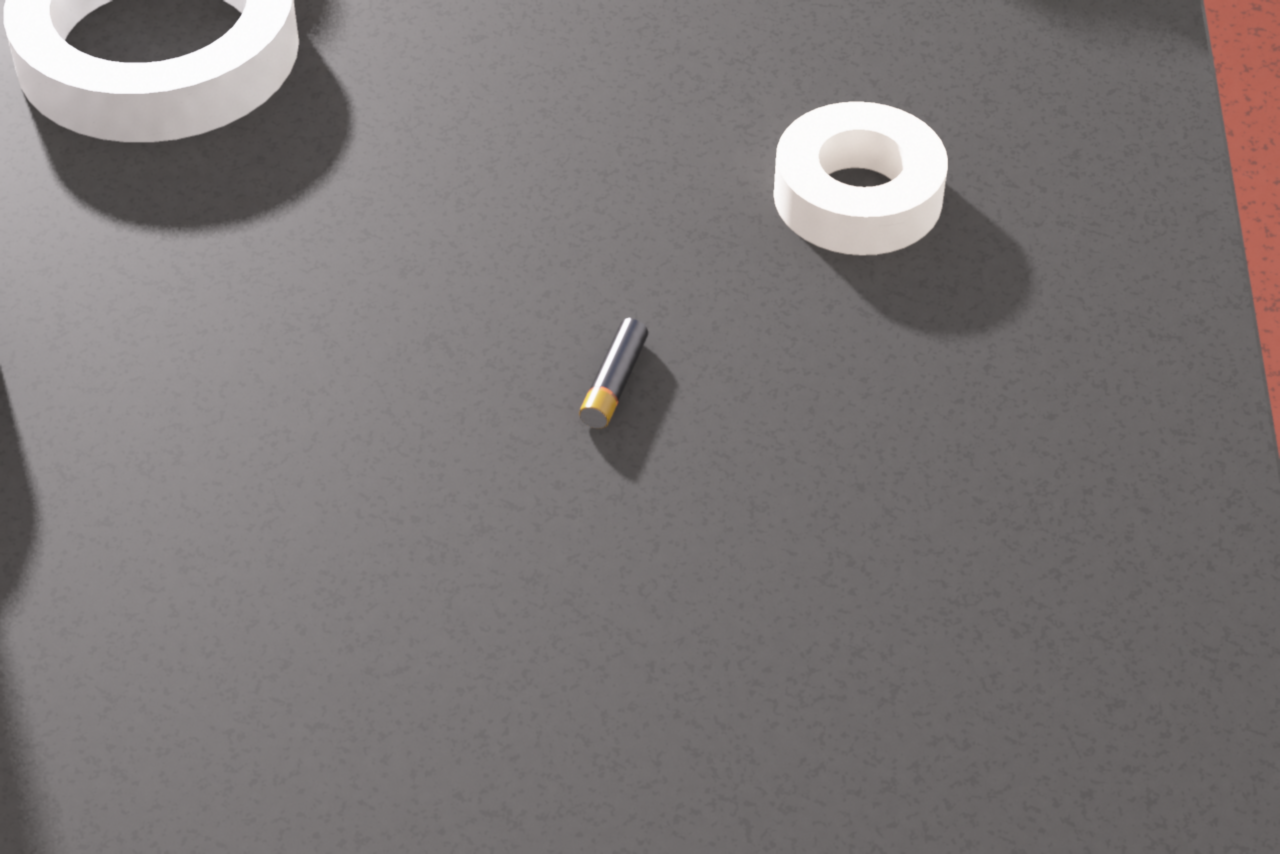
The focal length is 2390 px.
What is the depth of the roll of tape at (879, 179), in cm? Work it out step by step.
Real span ≈ 6.0 cm
Endpoints: (776, 171), (944, 185)
Span in pixels = √((944 − 776)² + (185 − 171)²) = 169 px
Distance from the camera = focal length × real span / span in pixels = 2390 × 6.0 / 169 = 84.9 cm
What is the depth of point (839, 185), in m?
0.86
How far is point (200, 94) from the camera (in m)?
0.89
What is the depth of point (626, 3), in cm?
95.8
